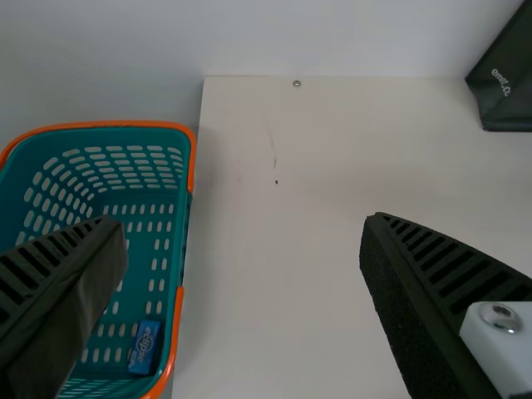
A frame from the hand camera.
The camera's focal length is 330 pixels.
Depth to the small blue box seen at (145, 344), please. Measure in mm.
The small blue box seen at (145, 344) sits about 500 millimeters away.

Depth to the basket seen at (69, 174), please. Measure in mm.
The basket seen at (69, 174) sits about 549 millimeters away.

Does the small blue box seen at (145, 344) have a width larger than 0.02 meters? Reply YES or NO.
YES

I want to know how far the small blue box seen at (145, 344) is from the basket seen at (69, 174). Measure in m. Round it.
0.31 meters

